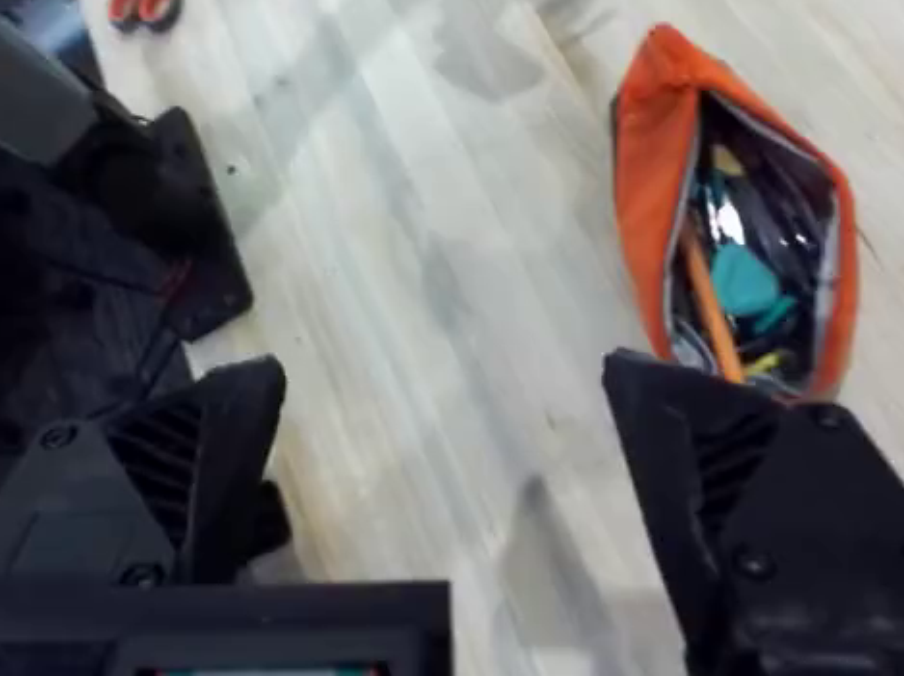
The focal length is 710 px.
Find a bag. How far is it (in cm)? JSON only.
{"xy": [733, 195], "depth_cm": 40.7}
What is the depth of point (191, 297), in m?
0.552
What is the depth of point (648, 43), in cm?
40.4
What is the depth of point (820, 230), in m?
0.364
